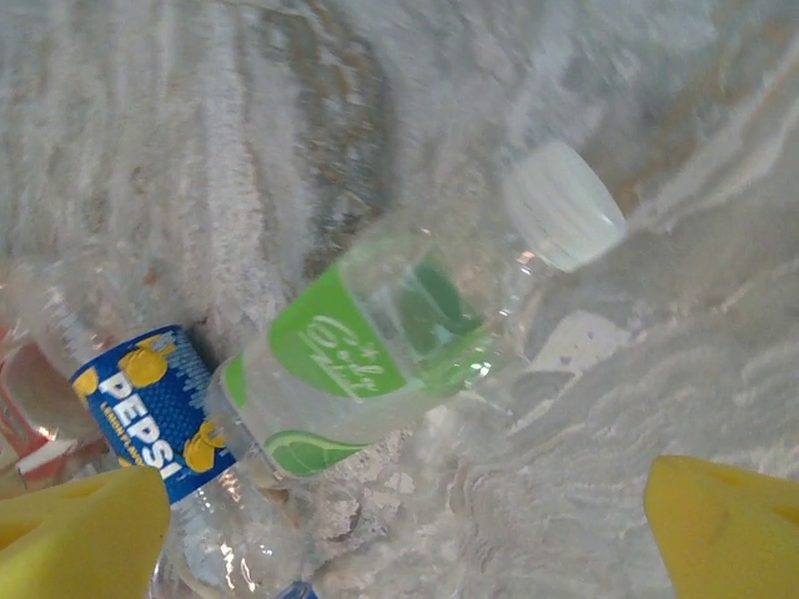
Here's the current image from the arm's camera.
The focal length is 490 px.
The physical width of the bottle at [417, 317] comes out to 53mm.
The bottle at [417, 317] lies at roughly 135mm from the camera.
